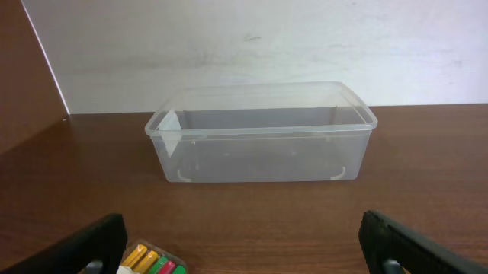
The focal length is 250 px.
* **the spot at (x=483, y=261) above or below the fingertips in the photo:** below
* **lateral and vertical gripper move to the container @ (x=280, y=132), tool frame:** 4.6 cm to the right, 6.5 cm down
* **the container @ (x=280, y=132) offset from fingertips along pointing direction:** 22.5 cm
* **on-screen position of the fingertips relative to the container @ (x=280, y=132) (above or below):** below
